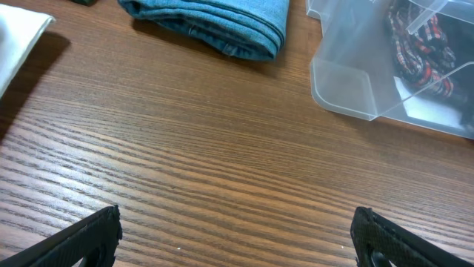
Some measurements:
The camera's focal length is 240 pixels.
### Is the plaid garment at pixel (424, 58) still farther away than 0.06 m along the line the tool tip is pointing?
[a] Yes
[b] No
a

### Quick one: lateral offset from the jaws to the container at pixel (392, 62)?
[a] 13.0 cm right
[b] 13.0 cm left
a

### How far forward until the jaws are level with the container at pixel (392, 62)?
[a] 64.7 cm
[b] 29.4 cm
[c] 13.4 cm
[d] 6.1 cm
c

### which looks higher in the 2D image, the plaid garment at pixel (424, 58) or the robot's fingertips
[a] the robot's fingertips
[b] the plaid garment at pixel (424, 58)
b

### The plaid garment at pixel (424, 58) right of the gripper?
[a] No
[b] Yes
b

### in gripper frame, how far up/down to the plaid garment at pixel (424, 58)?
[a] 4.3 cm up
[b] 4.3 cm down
a

